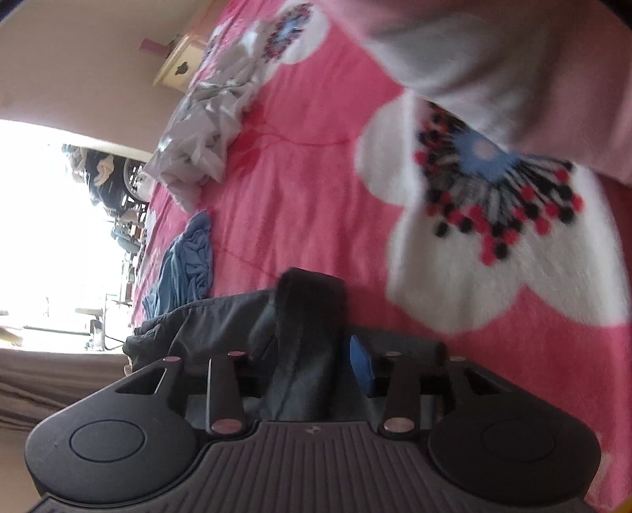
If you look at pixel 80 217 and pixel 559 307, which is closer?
pixel 559 307

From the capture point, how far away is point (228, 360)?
0.290 ft

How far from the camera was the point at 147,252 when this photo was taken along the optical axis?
0.618m

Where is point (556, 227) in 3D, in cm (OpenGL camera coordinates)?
(12.5, 2.3, -11.3)

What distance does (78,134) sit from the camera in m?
1.023

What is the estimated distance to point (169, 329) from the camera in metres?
0.352

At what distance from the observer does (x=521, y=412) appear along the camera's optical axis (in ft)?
0.175

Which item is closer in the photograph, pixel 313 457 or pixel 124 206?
pixel 313 457

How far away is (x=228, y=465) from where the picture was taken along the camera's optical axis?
0.149 ft

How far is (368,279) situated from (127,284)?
2920 mm

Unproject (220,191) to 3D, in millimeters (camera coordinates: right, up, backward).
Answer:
(-132, 112, -391)

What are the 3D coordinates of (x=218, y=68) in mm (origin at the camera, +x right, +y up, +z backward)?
(-174, 368, -424)

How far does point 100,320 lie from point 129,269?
96.3 centimetres

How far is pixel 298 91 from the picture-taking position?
28.9 centimetres

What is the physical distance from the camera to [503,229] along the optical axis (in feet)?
0.447

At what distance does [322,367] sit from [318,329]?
1.05 inches

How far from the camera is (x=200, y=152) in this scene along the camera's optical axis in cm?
35.9

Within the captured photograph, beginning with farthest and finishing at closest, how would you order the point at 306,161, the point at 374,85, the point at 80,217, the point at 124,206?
the point at 80,217 > the point at 124,206 > the point at 306,161 > the point at 374,85

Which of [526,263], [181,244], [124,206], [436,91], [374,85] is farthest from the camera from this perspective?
[124,206]

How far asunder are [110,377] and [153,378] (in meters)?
1.760

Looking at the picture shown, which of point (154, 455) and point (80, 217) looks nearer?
point (154, 455)

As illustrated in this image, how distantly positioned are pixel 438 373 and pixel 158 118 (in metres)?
1.669

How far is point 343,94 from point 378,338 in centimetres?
21.5
